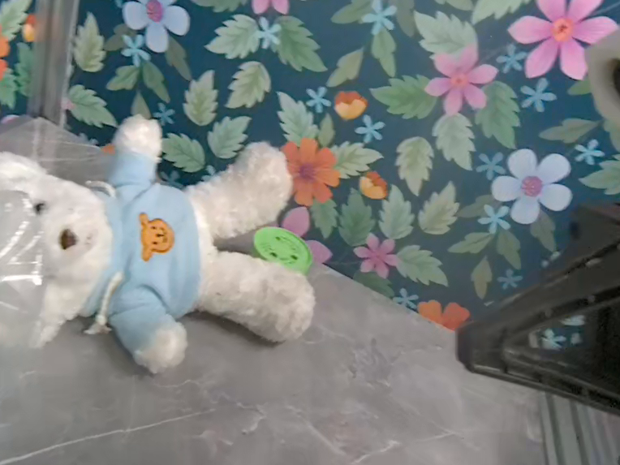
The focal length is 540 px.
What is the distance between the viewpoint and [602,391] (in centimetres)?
18.9

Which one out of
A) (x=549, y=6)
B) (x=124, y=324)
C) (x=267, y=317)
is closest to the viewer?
(x=124, y=324)

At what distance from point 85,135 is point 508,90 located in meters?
0.568

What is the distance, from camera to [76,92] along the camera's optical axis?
0.750 metres

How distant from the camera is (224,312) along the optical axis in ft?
1.713

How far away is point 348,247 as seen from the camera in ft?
2.455

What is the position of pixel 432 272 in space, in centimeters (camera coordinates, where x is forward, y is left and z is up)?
(73.2, -16.3, -5.1)

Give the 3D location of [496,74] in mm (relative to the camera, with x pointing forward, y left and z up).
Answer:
(609, -207, 165)

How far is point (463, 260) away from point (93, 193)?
0.465 m

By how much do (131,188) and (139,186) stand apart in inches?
0.40

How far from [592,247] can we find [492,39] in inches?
17.57

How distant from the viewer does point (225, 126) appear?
2.348 feet

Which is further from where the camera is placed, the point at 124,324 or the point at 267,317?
the point at 267,317

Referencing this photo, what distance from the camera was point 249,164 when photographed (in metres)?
0.545

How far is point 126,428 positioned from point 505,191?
48.8 centimetres

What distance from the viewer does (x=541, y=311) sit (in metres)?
0.188

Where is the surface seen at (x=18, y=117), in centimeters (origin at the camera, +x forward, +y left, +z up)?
(70.6, 37.9, 14.0)

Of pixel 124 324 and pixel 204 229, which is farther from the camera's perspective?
pixel 204 229

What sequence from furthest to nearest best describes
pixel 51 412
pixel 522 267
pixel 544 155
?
pixel 522 267 > pixel 544 155 > pixel 51 412

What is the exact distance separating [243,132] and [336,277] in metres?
0.216

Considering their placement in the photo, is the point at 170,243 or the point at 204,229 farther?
the point at 204,229

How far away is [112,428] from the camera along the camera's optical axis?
0.415 meters

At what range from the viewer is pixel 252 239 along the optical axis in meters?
0.602
